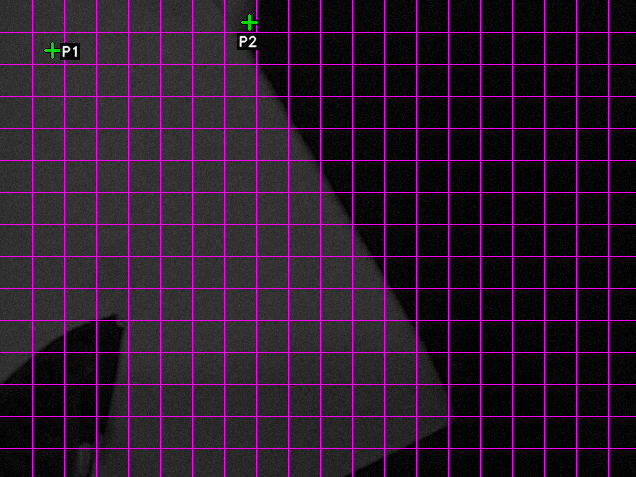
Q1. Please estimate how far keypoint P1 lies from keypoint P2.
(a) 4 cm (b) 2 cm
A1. a

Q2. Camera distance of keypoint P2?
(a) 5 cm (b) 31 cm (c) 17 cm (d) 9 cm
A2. c

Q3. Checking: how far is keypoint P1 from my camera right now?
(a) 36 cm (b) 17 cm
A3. b

